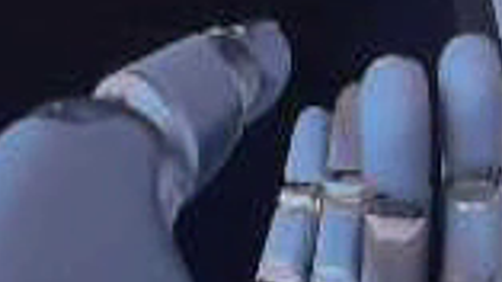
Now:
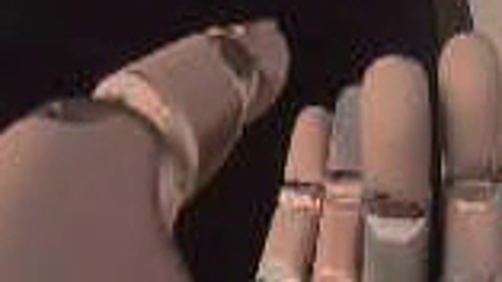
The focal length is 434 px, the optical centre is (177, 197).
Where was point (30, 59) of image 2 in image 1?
[36, 44]
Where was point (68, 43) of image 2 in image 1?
[74, 26]
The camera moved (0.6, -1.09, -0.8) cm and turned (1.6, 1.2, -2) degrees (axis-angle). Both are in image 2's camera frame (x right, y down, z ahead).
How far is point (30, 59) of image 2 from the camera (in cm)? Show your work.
Same point in image 1: (36, 44)
Lens distortion: too large to triangulate
Depth ~ 94.6 cm
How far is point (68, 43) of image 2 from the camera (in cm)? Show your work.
Same point in image 1: (74, 26)
Lens distortion: too large to triangulate
Depth ~ 95.2 cm
